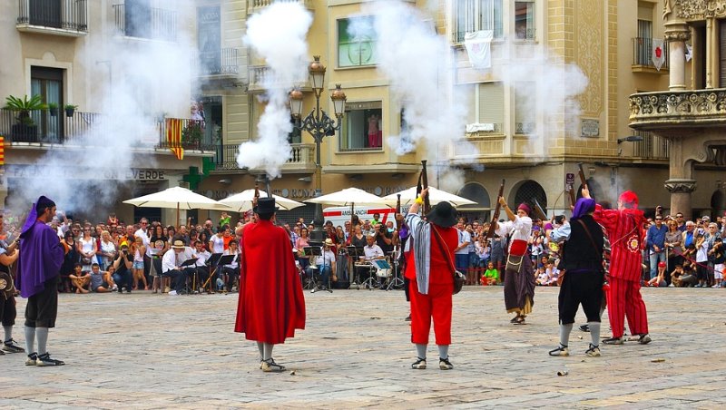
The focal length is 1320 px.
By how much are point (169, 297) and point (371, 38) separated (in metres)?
18.7

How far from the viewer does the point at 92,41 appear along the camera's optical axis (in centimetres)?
3969

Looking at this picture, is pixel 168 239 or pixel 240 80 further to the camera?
pixel 240 80

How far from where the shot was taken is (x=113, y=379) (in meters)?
12.9

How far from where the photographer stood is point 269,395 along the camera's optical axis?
1160cm

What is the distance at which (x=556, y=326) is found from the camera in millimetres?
18969

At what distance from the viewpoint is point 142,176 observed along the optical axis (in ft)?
133

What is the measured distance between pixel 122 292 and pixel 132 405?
20.8 meters

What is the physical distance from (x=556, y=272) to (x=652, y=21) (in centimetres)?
1453

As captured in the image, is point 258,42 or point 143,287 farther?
point 258,42

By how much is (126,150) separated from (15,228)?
858cm

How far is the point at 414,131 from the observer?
4425cm

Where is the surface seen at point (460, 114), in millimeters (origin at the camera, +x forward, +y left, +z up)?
(42875, -3176, 2940)

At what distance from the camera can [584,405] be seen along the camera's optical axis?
35.3 feet

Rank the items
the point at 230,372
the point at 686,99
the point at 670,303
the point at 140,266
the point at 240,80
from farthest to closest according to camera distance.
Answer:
the point at 240,80
the point at 686,99
the point at 140,266
the point at 670,303
the point at 230,372

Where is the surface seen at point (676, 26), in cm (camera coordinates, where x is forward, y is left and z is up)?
(3881, -924, 526)

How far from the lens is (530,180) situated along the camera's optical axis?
4244 centimetres

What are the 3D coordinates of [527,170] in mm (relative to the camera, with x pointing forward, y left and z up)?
(42500, -5316, 1098)

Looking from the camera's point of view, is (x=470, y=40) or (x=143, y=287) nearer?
(x=143, y=287)

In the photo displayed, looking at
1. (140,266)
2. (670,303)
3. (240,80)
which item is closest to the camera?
(670,303)

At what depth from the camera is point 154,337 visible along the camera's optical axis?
17.7 m

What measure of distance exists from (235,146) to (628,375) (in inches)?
1482

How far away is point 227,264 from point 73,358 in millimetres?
15817
